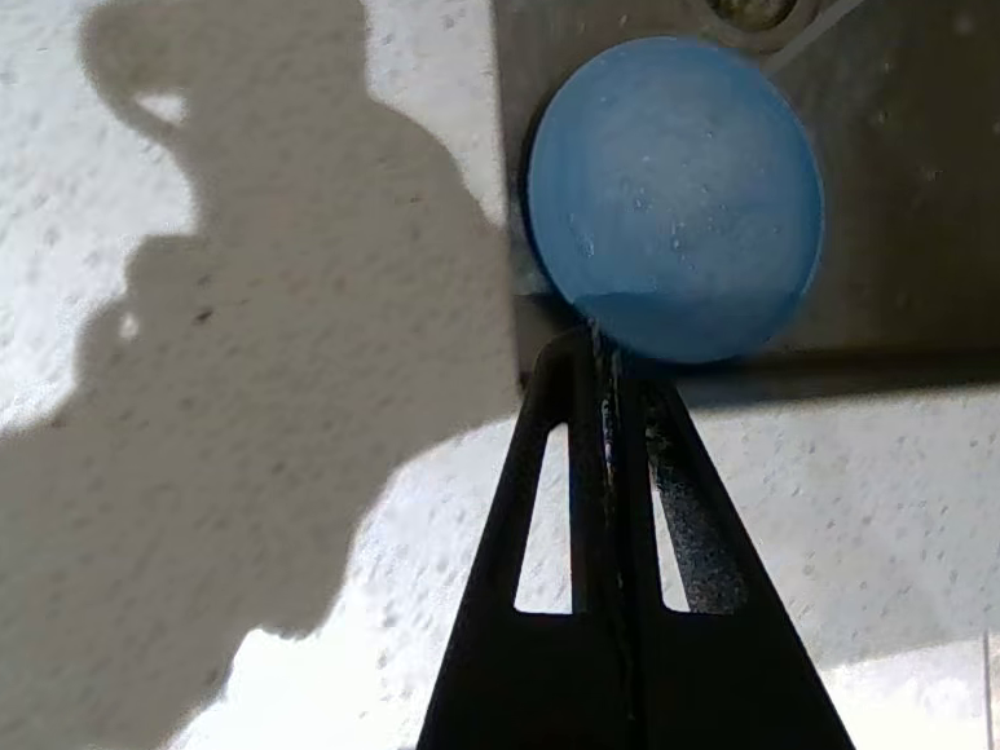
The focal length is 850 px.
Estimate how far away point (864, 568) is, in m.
0.316
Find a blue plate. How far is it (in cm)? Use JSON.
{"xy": [674, 180], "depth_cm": 52.1}
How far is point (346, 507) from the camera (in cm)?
25.8
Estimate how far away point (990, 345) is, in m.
0.604
